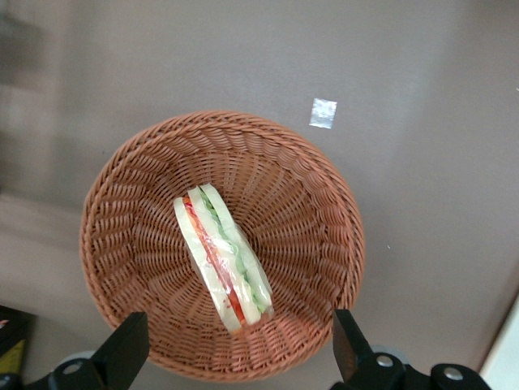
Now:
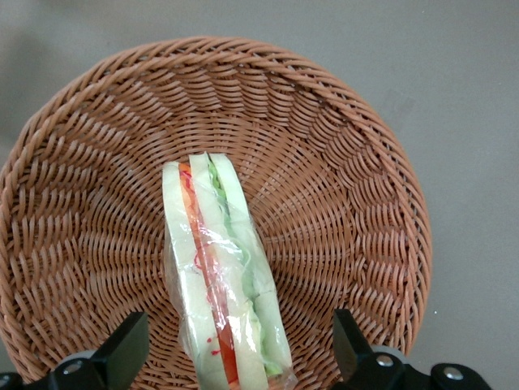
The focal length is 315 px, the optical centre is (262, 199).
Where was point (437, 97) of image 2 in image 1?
[351, 95]
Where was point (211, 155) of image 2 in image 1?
[202, 187]
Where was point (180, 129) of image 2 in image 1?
[177, 172]
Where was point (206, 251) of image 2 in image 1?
[212, 252]
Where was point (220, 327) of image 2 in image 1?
[229, 293]
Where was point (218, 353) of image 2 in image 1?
[230, 306]
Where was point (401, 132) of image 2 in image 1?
[331, 128]
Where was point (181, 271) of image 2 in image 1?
[200, 267]
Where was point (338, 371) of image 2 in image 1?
[322, 302]
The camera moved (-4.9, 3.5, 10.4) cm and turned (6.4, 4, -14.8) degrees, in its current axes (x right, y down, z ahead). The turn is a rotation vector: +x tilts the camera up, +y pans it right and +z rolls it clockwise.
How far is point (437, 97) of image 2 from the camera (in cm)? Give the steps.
Same point in image 1: (351, 95)
Lens distortion: small
With the camera's turn undone = (351, 95) rotated by (-6.4, -4, 14.8) degrees = (344, 156)
Parallax in x = 344 − 437 = -93 px
Pixels from centre = 344 − 262 = 82 px
Depth = (focal length × move right − pixels from centre × move ahead) ÷ parallax = (315 × (-4.9) − 82 × 10.4) ÷ (-93) = (-1543.5 − 852.8) ÷ (-93) = -2396.3 ÷ (-93) = 25.8 cm
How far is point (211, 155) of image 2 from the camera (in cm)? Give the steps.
Same point in image 1: (202, 187)
Lens distortion: small
With the camera's turn undone = (202, 187) rotated by (-6.4, -4, 14.8) degrees = (180, 204)
Parallax in y = 204 − 155 = 49 px
Pixels from centre = 204 − 199 = 5 px
Depth = (focal length × move down − pixels from centre × move ahead) ÷ parallax = (315 × 3.5 − 5 × 10.4) ÷ 49 = (1102.5 − 52) ÷ 49 = 1050.5 ÷ 49 = 21.4 cm
